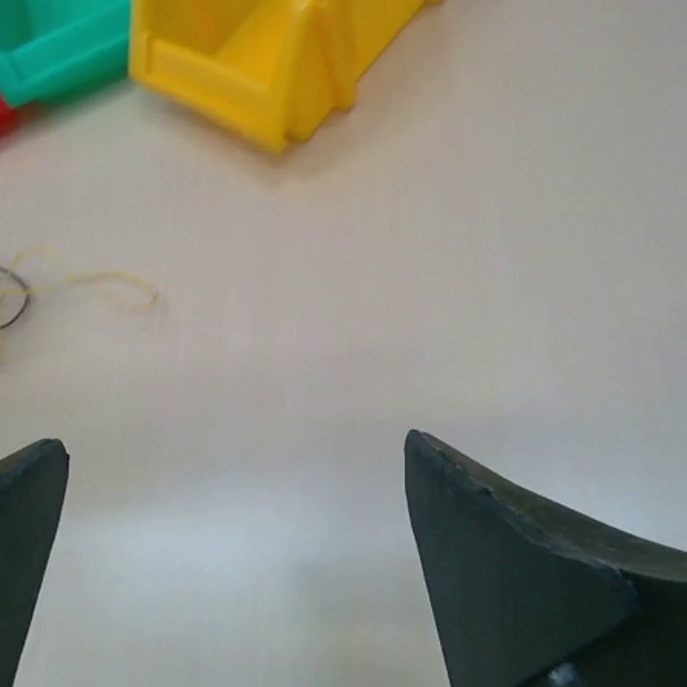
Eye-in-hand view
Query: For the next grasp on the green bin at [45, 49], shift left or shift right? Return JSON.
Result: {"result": "left"}
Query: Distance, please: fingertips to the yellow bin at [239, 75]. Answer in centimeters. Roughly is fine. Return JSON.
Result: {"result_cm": 23}
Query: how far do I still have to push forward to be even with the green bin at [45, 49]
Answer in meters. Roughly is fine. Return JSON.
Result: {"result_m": 0.31}
